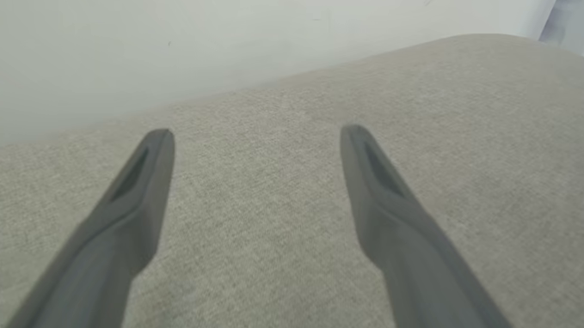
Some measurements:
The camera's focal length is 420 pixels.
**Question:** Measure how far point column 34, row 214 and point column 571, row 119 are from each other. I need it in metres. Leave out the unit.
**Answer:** 0.345

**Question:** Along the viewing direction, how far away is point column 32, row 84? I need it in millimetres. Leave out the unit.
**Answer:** 385

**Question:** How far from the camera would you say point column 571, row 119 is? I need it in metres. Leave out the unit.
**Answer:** 0.309

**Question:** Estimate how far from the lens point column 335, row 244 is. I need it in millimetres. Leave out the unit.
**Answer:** 188

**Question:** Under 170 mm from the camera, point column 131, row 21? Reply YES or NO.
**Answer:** NO

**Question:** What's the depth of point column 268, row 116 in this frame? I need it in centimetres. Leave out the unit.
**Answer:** 27.6

